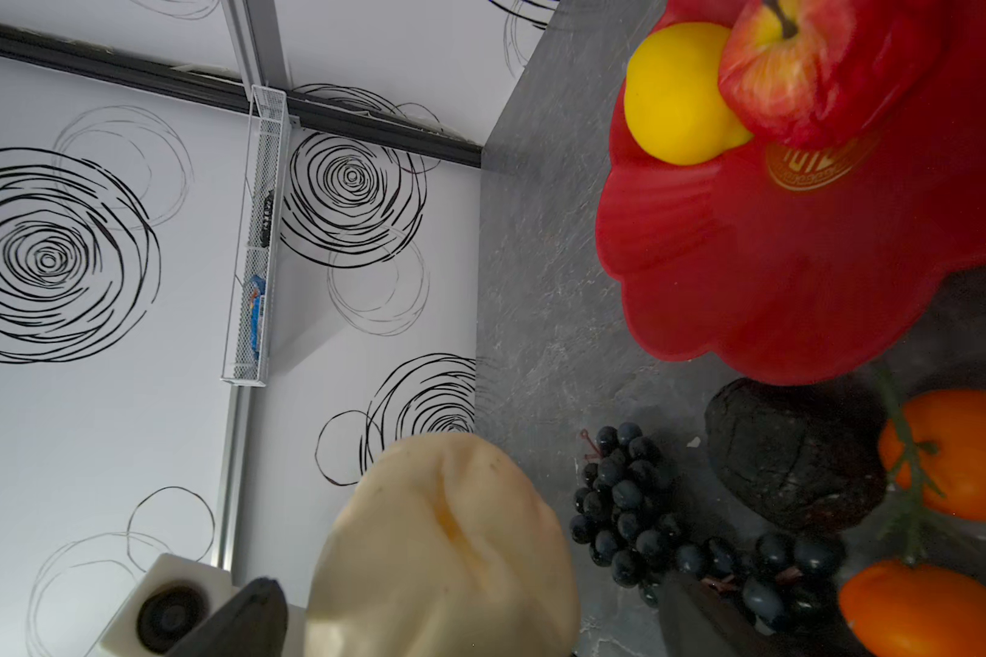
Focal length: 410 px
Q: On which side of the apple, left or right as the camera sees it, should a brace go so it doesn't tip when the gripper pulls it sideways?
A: left
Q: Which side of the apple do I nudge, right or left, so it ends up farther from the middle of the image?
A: left
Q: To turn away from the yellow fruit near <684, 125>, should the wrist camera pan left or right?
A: left
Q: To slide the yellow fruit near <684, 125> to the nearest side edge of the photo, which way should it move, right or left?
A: right
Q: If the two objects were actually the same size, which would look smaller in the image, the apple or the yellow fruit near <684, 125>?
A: the yellow fruit
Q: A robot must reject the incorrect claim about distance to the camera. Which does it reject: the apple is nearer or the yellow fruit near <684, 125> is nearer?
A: the yellow fruit is nearer
